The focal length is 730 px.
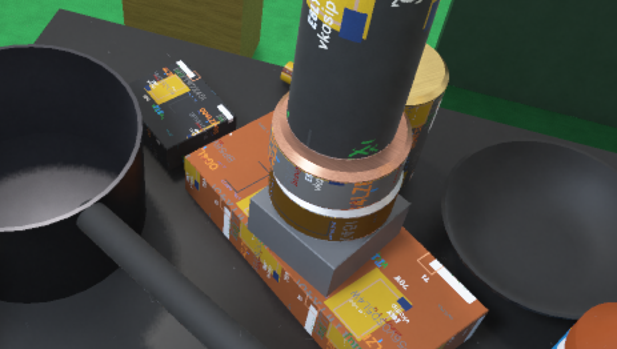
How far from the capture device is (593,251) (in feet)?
1.94

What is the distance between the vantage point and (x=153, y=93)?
61.0cm

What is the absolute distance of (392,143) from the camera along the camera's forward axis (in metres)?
0.44

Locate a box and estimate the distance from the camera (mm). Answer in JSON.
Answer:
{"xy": [180, 113], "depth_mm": 599}

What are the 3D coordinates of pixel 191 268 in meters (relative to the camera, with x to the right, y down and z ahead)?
(-0.088, 0.070, 0.539)

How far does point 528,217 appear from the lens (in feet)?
1.99

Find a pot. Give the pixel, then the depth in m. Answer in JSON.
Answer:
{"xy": [39, 167], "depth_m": 0.576}

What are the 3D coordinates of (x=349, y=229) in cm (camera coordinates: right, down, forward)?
(2.5, 3.5, 46.1)

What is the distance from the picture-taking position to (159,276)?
0.41 metres

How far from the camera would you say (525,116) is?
2069mm

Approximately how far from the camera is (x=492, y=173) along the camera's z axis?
60.9 cm

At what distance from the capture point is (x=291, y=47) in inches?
84.20
